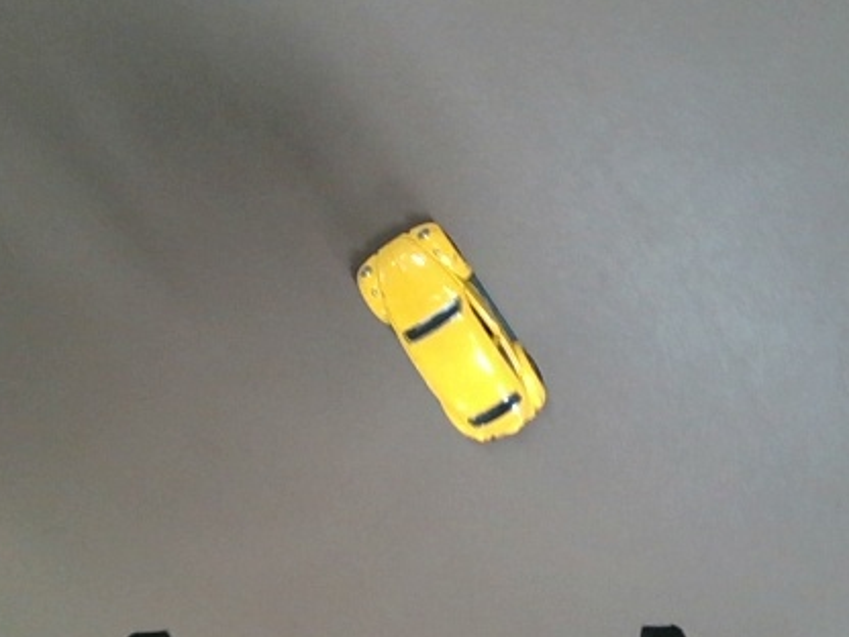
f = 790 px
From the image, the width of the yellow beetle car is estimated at 4.2 cm.
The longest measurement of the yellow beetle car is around 10.0 cm.
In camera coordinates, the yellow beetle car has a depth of 32.7 cm.
